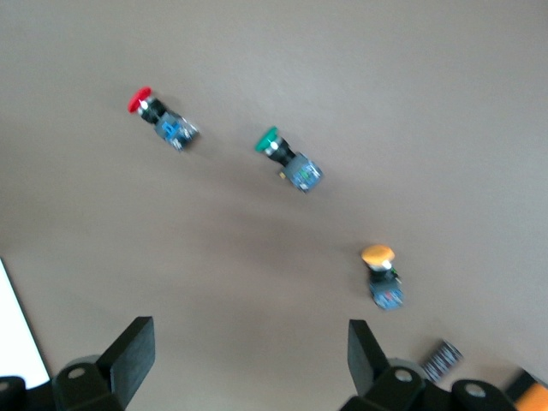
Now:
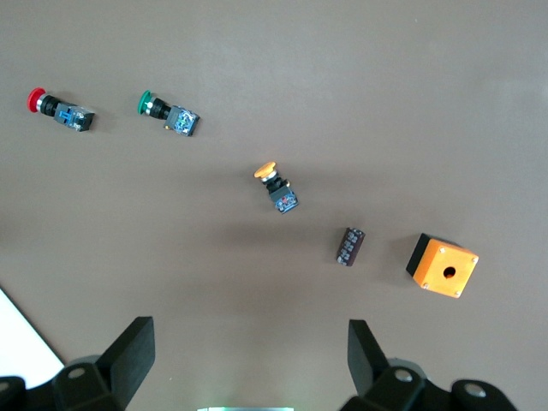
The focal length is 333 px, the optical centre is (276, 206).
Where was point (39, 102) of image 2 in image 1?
[144, 105]
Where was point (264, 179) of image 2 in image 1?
[374, 267]
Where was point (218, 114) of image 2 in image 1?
[343, 175]
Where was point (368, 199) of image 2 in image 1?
[476, 315]
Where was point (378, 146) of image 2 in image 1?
[510, 262]
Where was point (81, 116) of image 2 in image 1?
[187, 134]
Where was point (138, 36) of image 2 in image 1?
[282, 60]
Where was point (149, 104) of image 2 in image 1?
[273, 145]
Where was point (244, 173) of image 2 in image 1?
[347, 248]
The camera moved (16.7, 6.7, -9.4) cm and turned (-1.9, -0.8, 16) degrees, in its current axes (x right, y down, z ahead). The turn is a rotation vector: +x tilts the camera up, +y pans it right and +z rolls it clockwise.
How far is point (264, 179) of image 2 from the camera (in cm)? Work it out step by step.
Same point in image 1: (374, 267)
Lens distortion: small
Corrected for the turn = (374, 267) rotated by (1.9, 0.8, -16) degrees = (390, 226)
Disparity in x = 390 - 264 = 126 px
Pixels from centre = 390 - 276 = 114 px
Depth = (focal length × move right - pixels from centre × move ahead) / disparity = (333 × 16.7 - 114 × (-9.4)) / 126 = (5561.1 - (-1071.6)) / 126 = 6632.7 / 126 = 52.6 cm
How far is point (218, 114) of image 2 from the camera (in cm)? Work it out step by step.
Same point in image 1: (343, 175)
Lens distortion: small
Corrected for the turn = (343, 175) rotated by (1.9, 0.8, -16) degrees = (335, 146)
Disparity in x = 335 - 218 = 117 px
Pixels from centre = 335 - 276 = 59 px
Depth = (focal length × move right - pixels from centre × move ahead) / disparity = (333 × 16.7 - 59 × (-9.4)) / 117 = (5561.1 - (-554.6)) / 117 = 6115.7 / 117 = 52.3 cm
